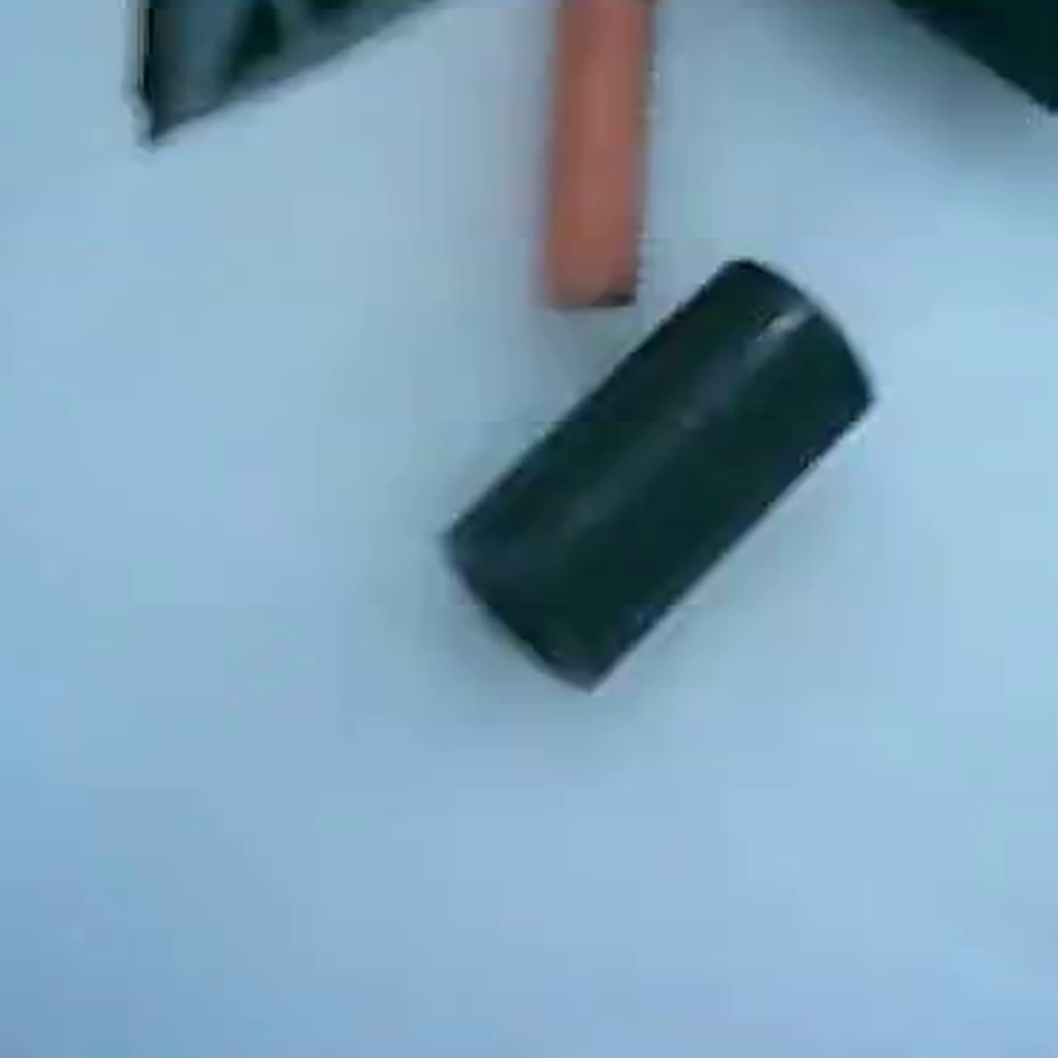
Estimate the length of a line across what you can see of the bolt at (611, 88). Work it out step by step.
Actual size ~ 1.7 cm
Opposite edges: (551, 83), (648, 92)
Apparent size = sqrt((648 - 551)**2 + (92 - 83)**2) = 97 px
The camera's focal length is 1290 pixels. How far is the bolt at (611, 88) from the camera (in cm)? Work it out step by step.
Distance = focal length * actual size / apparent size = 1290 * 1.7 / 97 = 22.6 cm
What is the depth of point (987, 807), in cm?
24.1
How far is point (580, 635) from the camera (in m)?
0.202
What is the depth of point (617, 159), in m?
0.219
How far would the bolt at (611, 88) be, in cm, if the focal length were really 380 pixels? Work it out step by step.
Distance = focal length * actual size / apparent size = 380 * 1.7 / 97 = 6.7 cm
